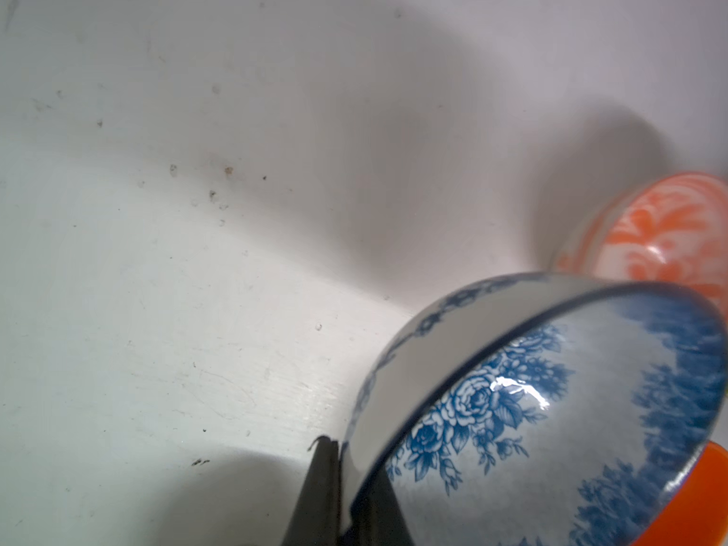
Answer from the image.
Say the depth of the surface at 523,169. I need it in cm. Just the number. 21.1
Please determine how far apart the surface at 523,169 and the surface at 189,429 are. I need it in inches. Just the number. 10.1
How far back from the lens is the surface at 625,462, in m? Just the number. 0.115
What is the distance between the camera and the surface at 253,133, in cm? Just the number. 16.9
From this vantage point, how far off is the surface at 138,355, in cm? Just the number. 17.3
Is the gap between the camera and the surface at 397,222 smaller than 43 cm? Yep
